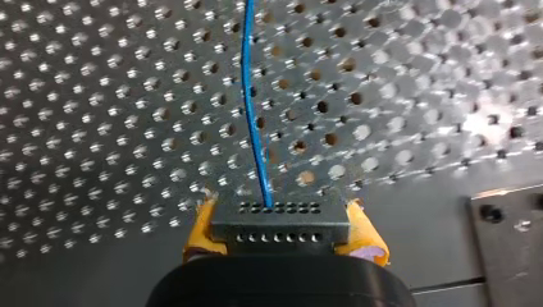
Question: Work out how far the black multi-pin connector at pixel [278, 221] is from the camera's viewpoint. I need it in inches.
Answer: 4.4

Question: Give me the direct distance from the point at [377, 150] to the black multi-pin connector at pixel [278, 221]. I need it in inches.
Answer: 5.2

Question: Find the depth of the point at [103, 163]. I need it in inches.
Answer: 10.1

